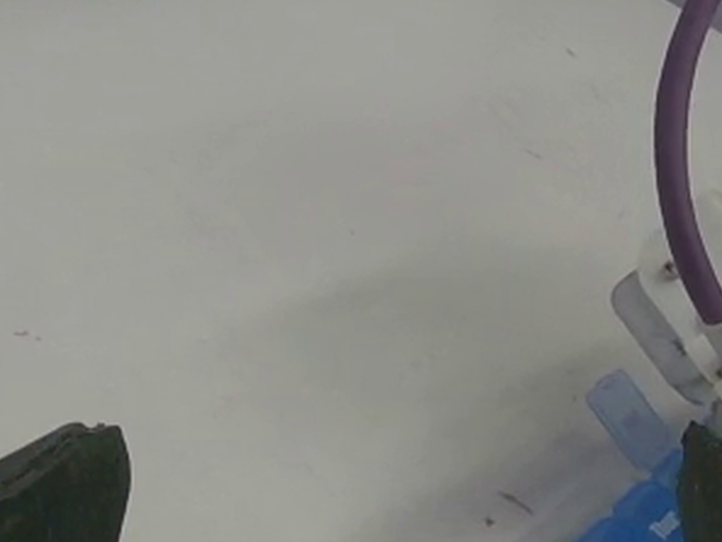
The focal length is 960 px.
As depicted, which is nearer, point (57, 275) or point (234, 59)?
point (57, 275)

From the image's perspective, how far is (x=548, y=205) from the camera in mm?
541

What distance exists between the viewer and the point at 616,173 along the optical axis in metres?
0.578

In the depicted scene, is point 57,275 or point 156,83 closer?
point 57,275

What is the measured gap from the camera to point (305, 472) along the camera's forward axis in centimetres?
37.2

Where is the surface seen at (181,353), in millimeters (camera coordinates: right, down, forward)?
(-76, 36, 408)

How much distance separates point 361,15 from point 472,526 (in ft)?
1.367

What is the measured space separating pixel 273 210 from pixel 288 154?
0.172 feet

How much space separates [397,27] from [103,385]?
379 millimetres

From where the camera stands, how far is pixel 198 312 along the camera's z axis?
16.86 inches

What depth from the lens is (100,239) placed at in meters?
0.453

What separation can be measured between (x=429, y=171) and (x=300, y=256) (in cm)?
11.3

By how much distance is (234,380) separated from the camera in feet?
1.319

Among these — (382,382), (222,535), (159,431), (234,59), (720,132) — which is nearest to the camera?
(222,535)

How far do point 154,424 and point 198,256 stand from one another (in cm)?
10.4

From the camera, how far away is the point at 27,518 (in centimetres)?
11.4

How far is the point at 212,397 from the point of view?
392 millimetres

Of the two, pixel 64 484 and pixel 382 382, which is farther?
pixel 382 382

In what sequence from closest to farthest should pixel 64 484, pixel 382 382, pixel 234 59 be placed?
pixel 64 484 < pixel 382 382 < pixel 234 59

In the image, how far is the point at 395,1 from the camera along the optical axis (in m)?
0.705

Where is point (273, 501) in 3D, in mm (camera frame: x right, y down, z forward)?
(-33, 88, 359)

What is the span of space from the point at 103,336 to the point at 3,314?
43 millimetres

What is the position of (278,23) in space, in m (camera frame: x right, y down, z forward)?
(-0.054, -0.163, 0.645)
